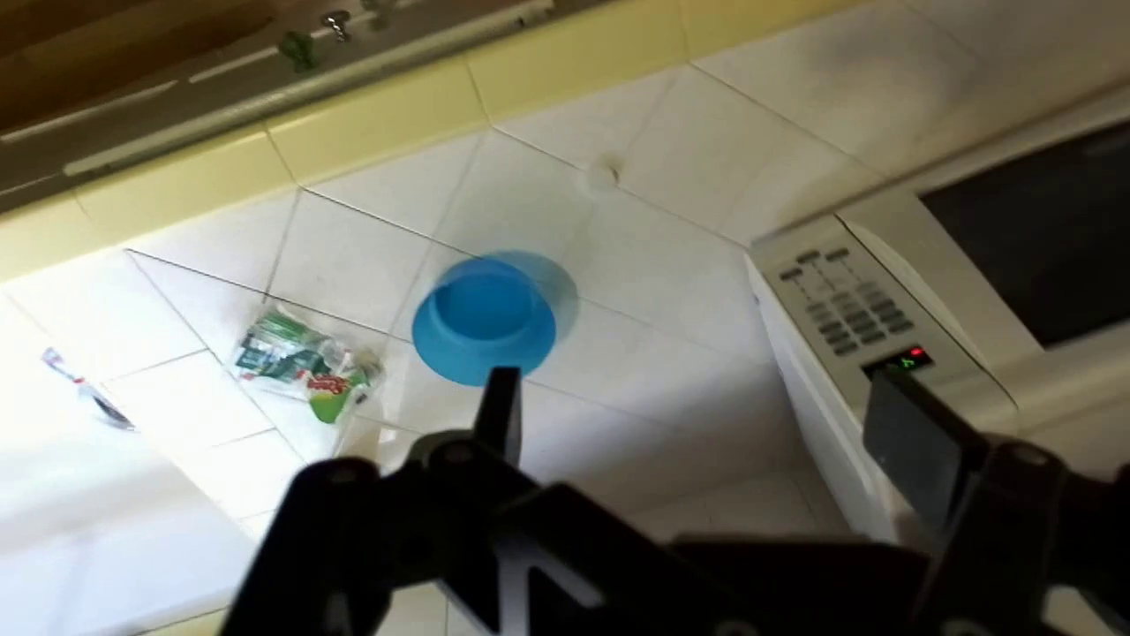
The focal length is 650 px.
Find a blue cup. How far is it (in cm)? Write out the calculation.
Pixel: (484, 325)
Edges: (447, 378), (525, 275)
Apparent size = sqrt((525 - 447)^2 + (378 - 275)^2) = 129 px
True size ≈ 11.9 cm
Distance from the camera = focal length * true size / apparent size = 650 * 11.9 / 129 = 60.0 cm
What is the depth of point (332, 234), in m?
0.53
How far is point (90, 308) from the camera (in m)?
0.54
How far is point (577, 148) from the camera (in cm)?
51.1
